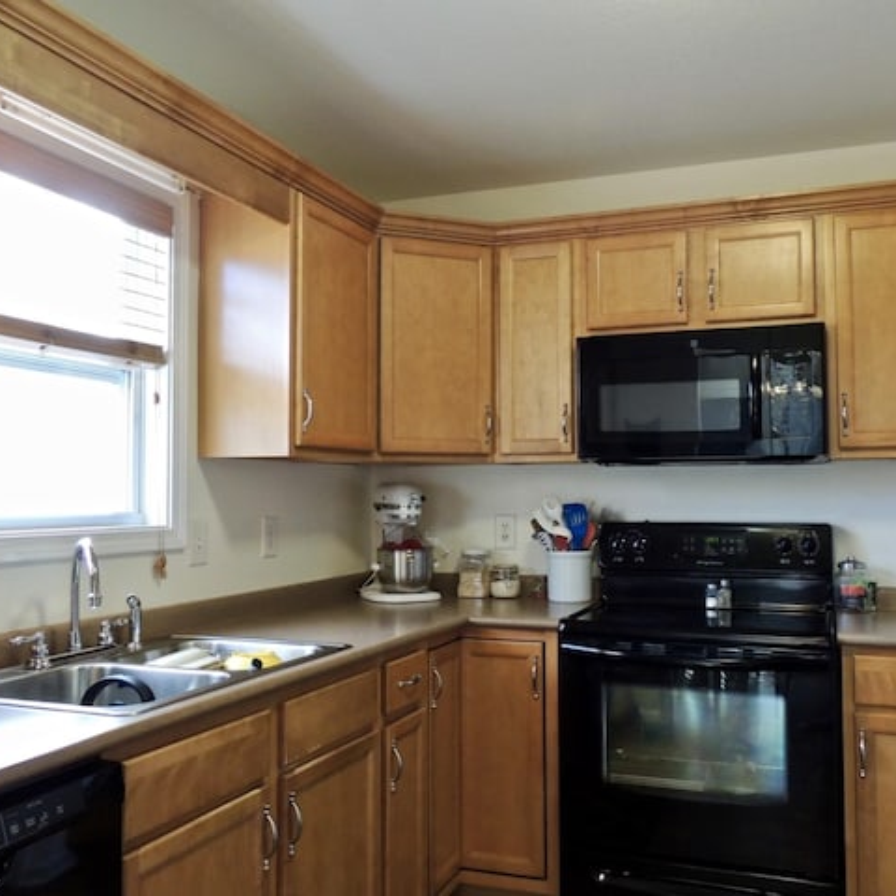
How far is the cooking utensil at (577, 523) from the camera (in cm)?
318.6
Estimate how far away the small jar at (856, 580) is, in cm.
293.9
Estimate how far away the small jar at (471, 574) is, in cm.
333.2
